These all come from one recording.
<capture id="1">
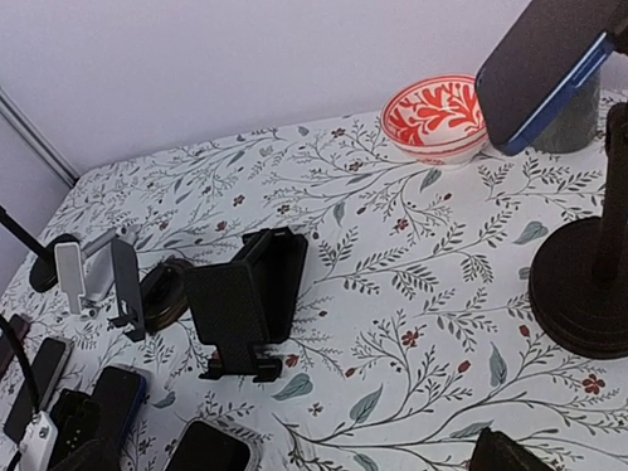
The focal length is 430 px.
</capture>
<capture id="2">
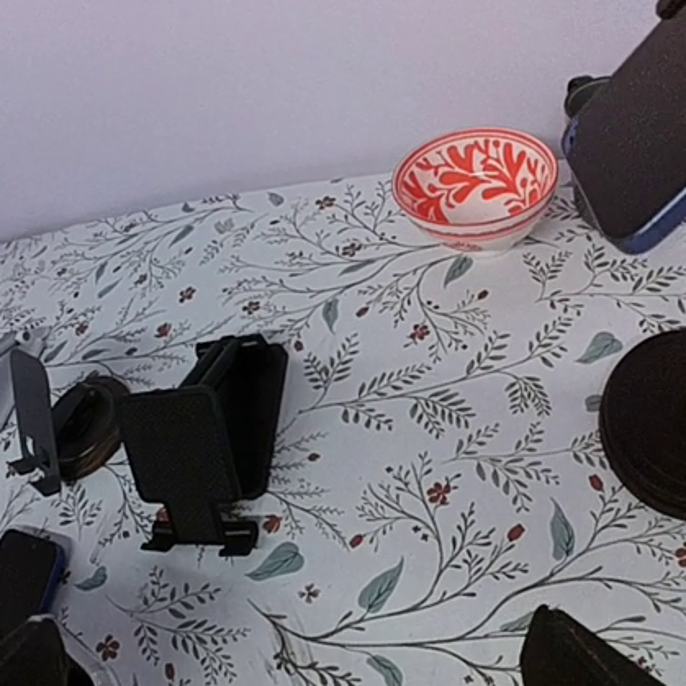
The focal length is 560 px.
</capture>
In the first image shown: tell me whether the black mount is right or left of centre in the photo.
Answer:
left
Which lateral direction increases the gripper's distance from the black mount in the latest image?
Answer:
right
